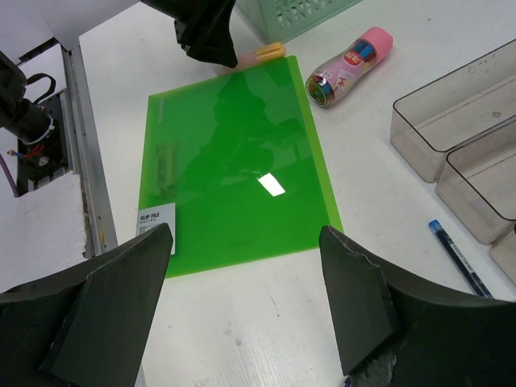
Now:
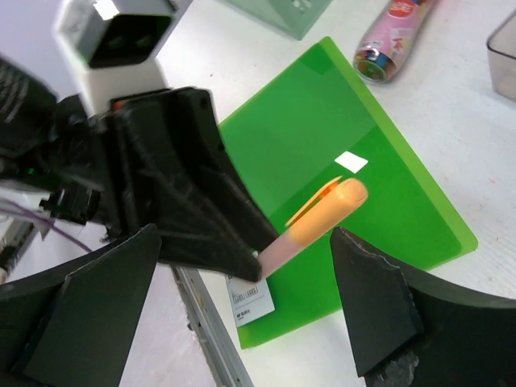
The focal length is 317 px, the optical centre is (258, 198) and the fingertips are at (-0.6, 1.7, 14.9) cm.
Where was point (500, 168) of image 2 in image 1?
[375, 193]
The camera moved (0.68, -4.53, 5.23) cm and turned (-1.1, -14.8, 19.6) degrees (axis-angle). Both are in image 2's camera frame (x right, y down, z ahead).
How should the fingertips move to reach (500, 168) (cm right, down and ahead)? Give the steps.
In image 1: (375, 193)
Lens distortion: small
With the camera's turn undone = (375, 193) rotated by (1.1, 14.8, -19.6) degrees = (468, 126)
Shift in y = 126 - 168 = -42 px
Pixels from centre = 126 - 198 = -72 px
Depth = (focal length · move down - pixels from centre · move ahead) / shift = (317 · (-4.53) - (-72) · 5.23) / (-42) = (-1436.01 - (-376.56)) / (-42) = -1059.45 / (-42) = 25.2 cm
Right of the camera ≈ 19.5 cm
Down from the camera ≈ -2.4 cm
Offset = (right, down, depth) - fingertips = (19.5, -2.4, 25.2) - (-0.6, 1.7, 14.9) = (20.1, -4.1, 10.3) cm
Would the fingertips close on that exact spot? no
